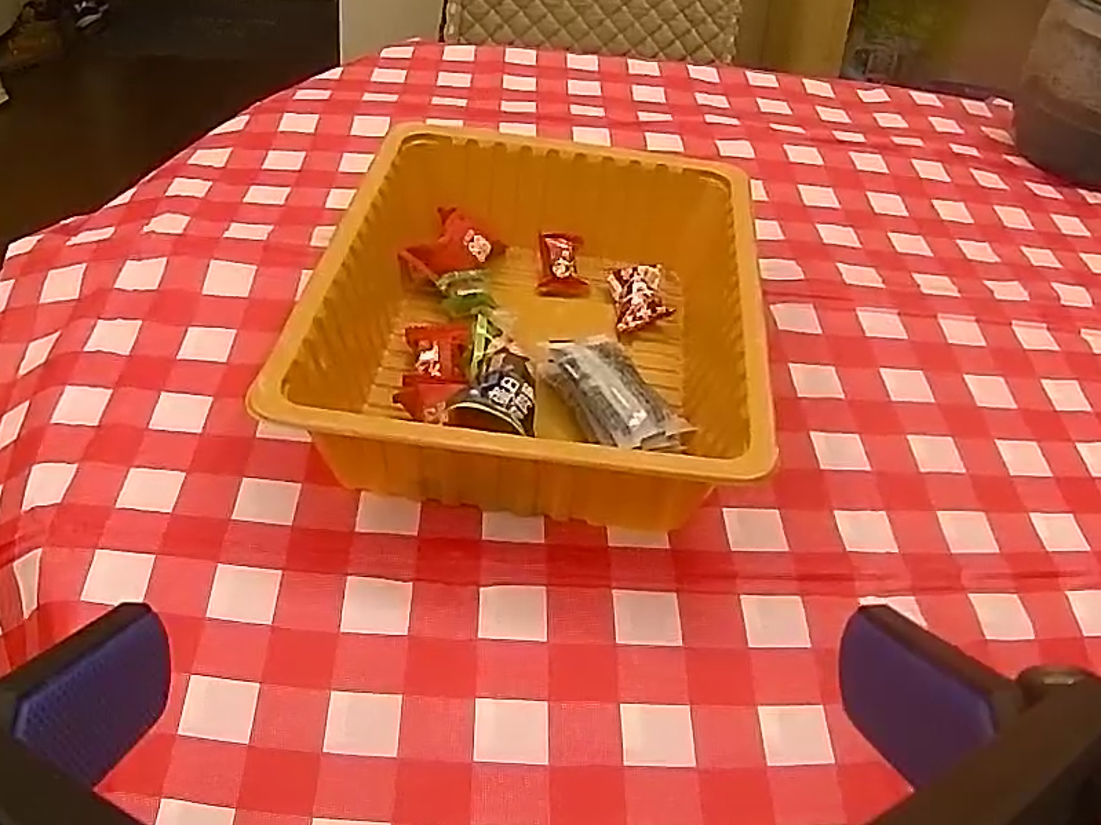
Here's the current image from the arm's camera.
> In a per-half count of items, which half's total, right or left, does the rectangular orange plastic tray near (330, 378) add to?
left
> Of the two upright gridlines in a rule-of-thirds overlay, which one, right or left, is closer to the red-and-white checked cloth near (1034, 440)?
right
